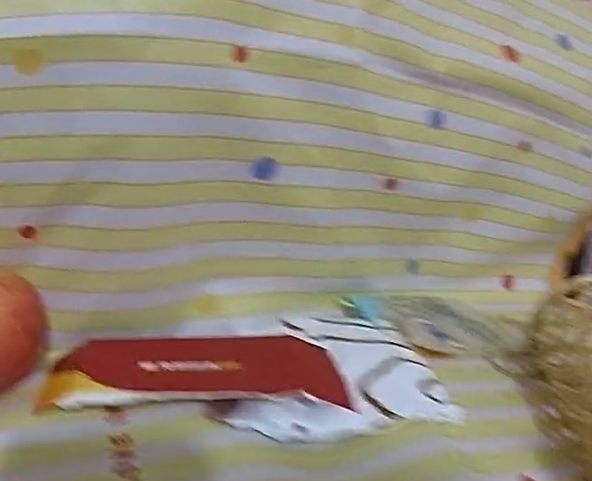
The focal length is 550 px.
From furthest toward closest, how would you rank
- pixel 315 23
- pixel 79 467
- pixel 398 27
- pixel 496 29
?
pixel 496 29, pixel 398 27, pixel 315 23, pixel 79 467

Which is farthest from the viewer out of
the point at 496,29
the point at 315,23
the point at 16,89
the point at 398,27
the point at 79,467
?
the point at 496,29

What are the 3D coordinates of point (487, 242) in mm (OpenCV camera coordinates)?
(163, -6, 457)

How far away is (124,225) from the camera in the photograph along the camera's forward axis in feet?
1.003

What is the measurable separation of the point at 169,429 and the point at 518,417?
21.1 cm

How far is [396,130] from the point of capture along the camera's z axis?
0.369m

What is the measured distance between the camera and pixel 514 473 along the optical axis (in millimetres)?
256

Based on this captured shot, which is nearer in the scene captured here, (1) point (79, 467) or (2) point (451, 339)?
(1) point (79, 467)

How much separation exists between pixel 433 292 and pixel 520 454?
0.188 m

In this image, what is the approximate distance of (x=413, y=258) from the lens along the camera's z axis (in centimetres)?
43.0

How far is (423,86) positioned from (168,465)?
0.965ft

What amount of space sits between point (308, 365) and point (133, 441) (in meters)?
0.112

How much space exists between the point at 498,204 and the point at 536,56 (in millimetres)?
133

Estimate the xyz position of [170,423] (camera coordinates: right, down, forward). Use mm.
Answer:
(-60, 87, 250)

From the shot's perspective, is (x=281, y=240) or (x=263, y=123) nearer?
(x=263, y=123)

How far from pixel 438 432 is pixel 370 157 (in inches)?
7.12

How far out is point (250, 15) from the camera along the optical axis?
29.8 centimetres

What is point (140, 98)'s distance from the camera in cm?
28.3

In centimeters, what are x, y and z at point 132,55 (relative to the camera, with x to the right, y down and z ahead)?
(-8.0, -10.2, 27.4)

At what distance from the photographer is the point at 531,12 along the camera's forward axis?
41.2 centimetres

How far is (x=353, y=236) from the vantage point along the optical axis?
0.389m

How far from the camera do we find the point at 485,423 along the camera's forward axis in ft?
0.975

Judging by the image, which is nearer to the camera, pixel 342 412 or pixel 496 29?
pixel 342 412
